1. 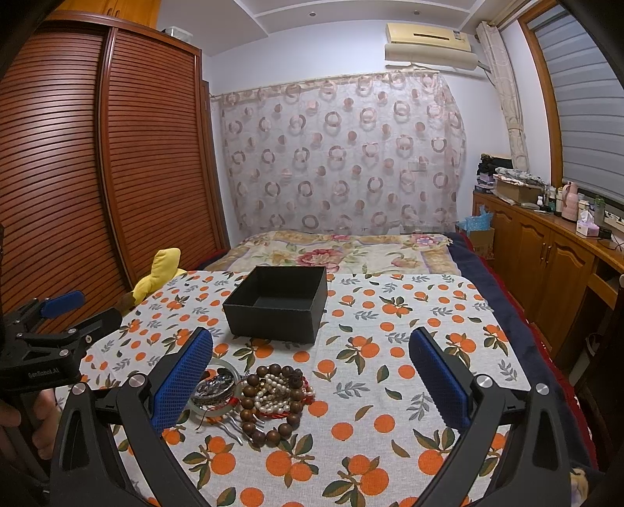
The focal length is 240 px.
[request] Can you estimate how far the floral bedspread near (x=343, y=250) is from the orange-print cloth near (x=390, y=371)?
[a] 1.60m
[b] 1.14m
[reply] b
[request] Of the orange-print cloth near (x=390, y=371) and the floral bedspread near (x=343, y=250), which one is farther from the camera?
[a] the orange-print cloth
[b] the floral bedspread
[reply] b
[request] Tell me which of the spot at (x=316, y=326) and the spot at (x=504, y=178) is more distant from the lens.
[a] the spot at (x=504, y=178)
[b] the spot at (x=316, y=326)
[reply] a
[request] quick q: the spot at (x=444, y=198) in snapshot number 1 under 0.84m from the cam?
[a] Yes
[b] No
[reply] b
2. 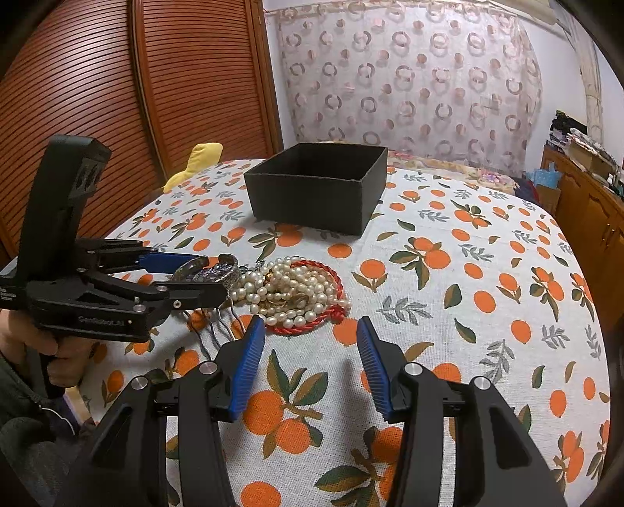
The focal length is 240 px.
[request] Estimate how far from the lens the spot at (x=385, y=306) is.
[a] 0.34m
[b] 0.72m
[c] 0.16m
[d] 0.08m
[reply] c
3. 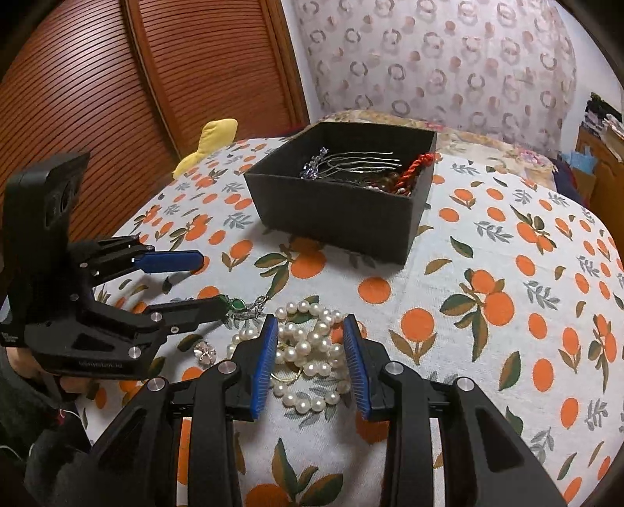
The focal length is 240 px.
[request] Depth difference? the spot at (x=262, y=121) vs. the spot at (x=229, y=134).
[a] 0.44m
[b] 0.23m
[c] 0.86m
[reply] a
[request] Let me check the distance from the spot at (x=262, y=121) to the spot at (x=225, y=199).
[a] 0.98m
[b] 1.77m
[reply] a
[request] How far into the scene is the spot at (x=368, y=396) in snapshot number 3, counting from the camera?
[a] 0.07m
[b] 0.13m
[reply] a
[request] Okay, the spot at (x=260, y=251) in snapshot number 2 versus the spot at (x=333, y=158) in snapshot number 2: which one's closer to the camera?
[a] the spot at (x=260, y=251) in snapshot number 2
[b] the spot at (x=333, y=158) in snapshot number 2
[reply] a
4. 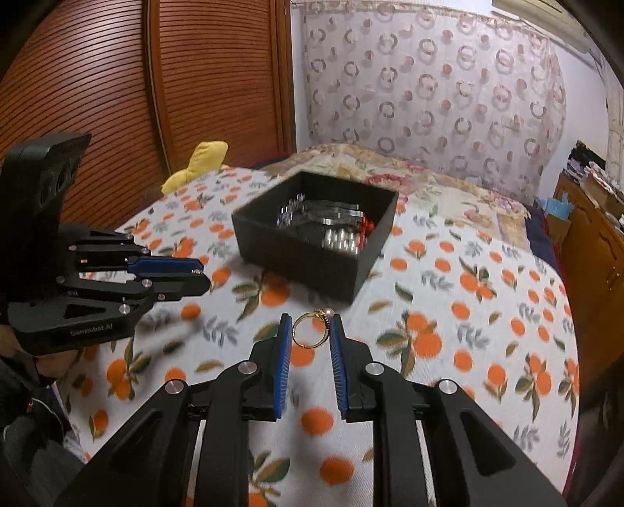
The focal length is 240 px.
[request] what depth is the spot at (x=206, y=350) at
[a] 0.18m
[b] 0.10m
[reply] a
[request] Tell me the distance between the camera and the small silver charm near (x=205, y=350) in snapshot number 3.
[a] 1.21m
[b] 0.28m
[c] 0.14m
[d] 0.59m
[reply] c
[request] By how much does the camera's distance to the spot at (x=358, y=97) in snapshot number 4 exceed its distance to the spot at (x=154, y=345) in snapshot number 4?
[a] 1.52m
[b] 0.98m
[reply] a
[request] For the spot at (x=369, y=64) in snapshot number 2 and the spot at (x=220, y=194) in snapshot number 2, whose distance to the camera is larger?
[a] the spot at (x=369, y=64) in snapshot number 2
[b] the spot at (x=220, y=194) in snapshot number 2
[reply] a
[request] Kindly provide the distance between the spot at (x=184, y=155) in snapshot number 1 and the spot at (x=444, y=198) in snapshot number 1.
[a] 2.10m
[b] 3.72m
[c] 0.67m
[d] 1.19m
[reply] a
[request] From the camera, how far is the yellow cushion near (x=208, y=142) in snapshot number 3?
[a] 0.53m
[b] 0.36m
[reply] a
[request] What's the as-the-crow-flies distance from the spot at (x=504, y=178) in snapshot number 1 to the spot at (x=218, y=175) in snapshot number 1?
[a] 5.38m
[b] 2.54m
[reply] b
